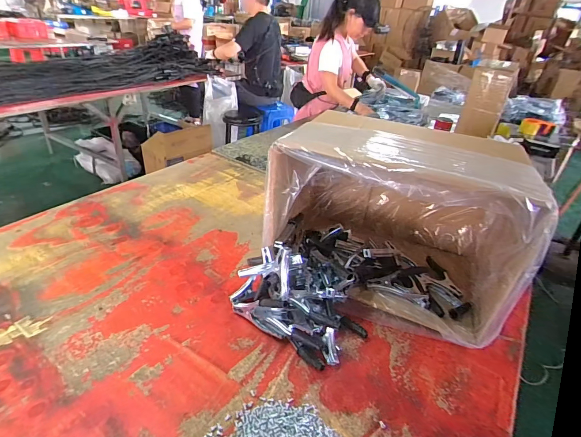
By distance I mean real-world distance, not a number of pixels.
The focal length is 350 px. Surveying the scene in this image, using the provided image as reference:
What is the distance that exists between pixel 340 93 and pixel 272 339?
5.696 feet

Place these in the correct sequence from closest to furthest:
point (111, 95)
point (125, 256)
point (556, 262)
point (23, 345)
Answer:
point (23, 345) < point (125, 256) < point (556, 262) < point (111, 95)

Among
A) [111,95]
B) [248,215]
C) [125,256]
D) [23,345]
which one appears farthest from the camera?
[111,95]

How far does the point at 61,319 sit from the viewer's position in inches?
27.97

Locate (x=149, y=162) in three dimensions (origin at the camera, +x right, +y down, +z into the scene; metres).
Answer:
(-1.092, -0.436, 2.689)

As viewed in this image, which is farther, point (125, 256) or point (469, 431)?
point (125, 256)

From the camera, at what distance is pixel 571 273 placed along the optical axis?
183.6 centimetres

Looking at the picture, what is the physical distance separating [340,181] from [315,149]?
1.117ft

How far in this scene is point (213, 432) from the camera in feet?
1.78

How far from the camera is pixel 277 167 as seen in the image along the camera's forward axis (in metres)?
0.70

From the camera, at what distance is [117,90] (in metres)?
2.28

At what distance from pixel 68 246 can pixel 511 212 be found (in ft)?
3.30

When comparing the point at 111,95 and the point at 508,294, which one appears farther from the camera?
the point at 111,95

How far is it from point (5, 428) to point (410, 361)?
0.68 m

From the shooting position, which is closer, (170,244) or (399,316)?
(399,316)

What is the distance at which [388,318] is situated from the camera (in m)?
0.75

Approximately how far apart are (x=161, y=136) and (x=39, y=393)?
221.7 centimetres

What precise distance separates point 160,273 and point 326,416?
49.7 centimetres

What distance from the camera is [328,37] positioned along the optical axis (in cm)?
198.3

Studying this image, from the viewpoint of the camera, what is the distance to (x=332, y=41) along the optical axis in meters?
1.96

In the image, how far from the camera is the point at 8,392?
0.58 metres

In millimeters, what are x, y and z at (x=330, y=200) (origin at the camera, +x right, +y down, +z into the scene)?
(115, -53, 1014)

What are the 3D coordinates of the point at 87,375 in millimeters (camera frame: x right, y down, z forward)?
(-359, 277, 614)
